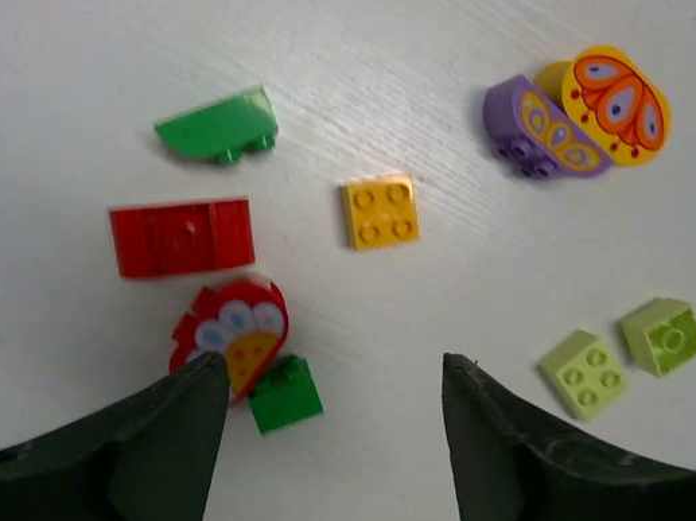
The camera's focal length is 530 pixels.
Q: After applying np.flipud to the image, which would appear lower, the small green brick at pixel (x=582, y=370) or the yellow brick at pixel (x=378, y=205)?
A: The yellow brick
Q: From the camera, which is not to the left of the other, the yellow brick at pixel (x=378, y=205) or the dark green lego at pixel (x=220, y=131)?
A: The yellow brick
Q: After a horizontal flip of the picture, would the small green brick at pixel (x=582, y=370) sit further to the right or left than the dark green lego at pixel (x=220, y=131)?
A: Left
Q: If I want a cropped picture showing the small green brick at pixel (x=582, y=370) without the yellow brick at pixel (x=378, y=205), should I cut from the right or left side?
A: Left
